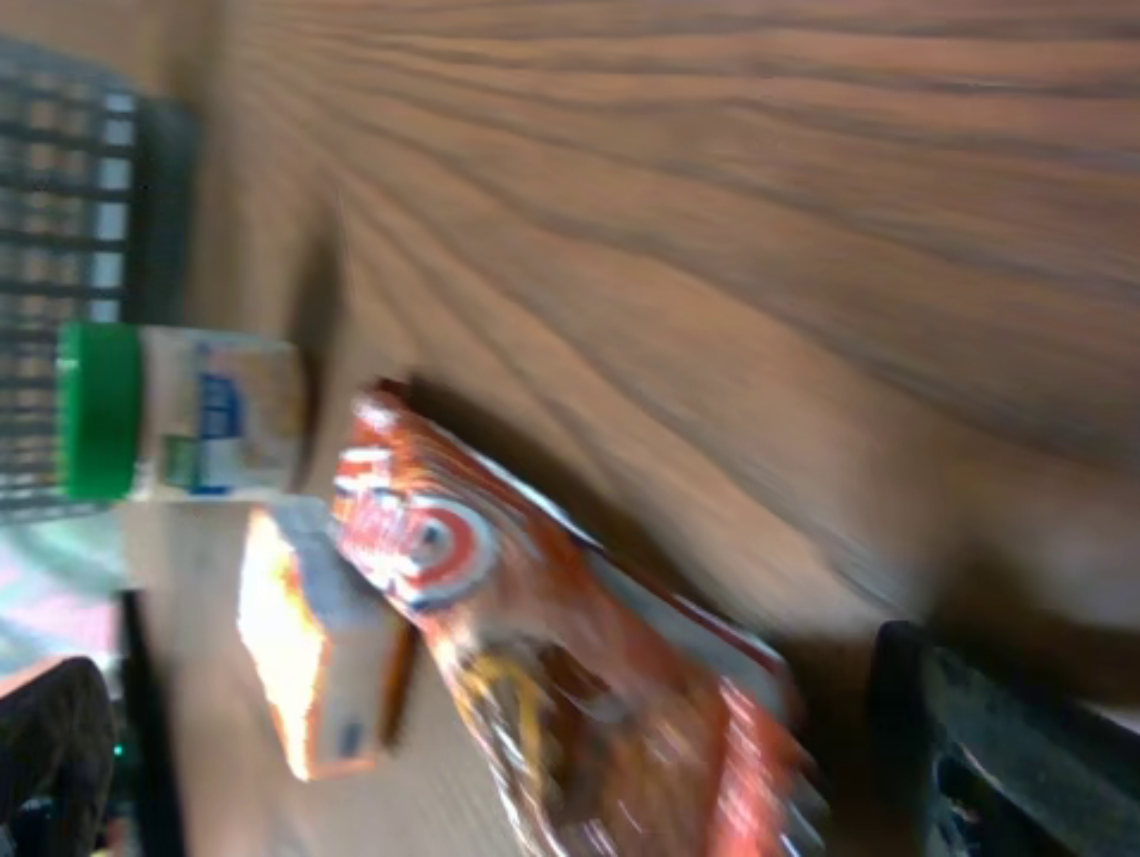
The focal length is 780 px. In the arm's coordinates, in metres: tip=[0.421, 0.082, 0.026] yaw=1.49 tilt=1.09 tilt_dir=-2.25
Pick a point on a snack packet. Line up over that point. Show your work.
Snack packet: pixel (623, 698)
Spot straight below the gripper: (676, 677)
Gap right in the image ≈ -0.008 m
Gap up in the image ≈ -0.004 m
Image right, in the arm's axes = (cos(yaw), sin(yaw)) = (cos(1.49), sin(1.49)) = (0.081, 0.997)
Image up, in the arm's axes = (-sin(yaw), cos(yaw)) = (-0.997, 0.081)
Move = gap right * image right + gap up * image up = -0.008 * (0.081, 0.997) + (-0.004) * (-0.997, 0.081) = (0.003, -0.008) m
Goal = tip + move = (0.421, 0.082) + (0.003, -0.008) = (0.424, 0.074) m
Distance to move = sqrt(0.003^2 + (-0.008)^2) = 0.009 m
Lined up before the move (within 0.02 m)? 0.009 < 0.02, so yes
